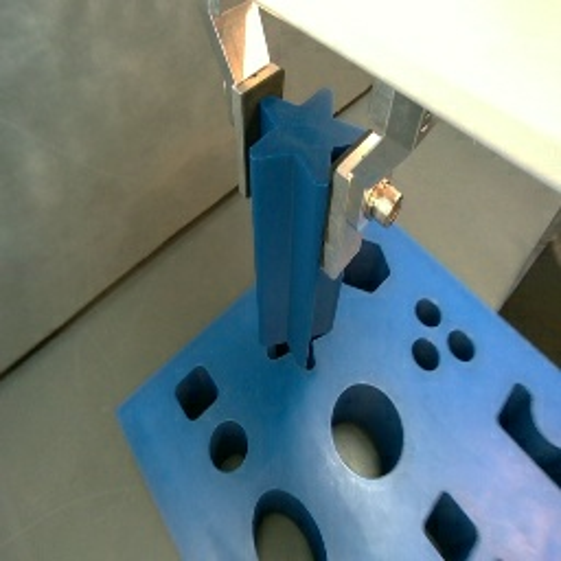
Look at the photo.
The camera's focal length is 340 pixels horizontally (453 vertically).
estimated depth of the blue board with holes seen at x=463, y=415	21 centimeters
